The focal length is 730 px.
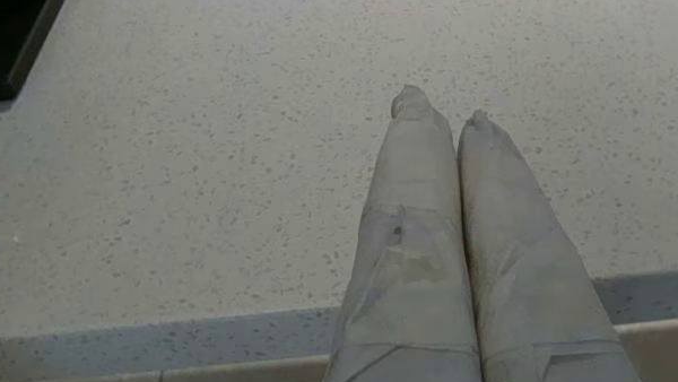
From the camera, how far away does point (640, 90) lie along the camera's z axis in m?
0.368

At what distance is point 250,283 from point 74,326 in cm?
7.8

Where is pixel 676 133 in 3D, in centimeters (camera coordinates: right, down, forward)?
(16.4, -2.7, 34.1)

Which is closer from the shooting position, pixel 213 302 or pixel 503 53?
pixel 213 302

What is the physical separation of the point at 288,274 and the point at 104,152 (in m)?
0.143

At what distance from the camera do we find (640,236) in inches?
11.89

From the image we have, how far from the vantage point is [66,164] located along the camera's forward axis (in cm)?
40.0

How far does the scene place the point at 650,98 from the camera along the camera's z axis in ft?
1.190

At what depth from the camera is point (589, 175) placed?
1.088 feet

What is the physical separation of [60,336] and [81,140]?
5.10 inches

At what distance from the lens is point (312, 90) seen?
0.416m

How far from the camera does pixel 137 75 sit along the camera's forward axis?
45.1cm

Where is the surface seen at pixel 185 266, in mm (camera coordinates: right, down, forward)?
(-69, 35, 337)

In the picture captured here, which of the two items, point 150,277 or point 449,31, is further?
point 449,31

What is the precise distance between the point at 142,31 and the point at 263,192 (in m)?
0.186

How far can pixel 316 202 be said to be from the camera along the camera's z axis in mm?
352
